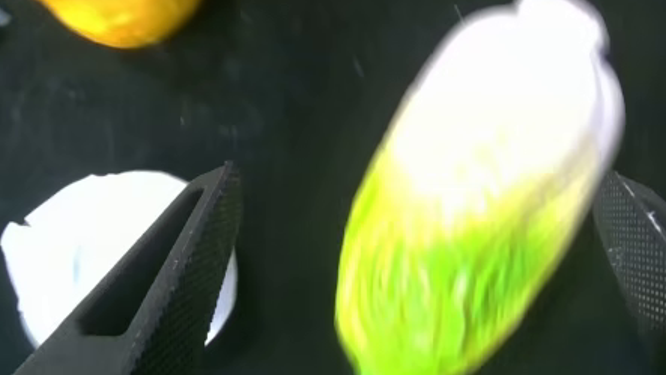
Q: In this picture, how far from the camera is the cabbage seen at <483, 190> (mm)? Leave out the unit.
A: 172
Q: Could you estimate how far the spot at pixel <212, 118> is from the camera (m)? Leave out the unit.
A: 0.261
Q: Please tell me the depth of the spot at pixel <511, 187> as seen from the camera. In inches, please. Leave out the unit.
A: 6.7
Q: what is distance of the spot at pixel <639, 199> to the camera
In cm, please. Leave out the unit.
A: 10.3
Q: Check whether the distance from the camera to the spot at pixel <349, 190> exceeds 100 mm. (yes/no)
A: Yes
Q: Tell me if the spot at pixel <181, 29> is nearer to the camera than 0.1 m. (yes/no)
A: No
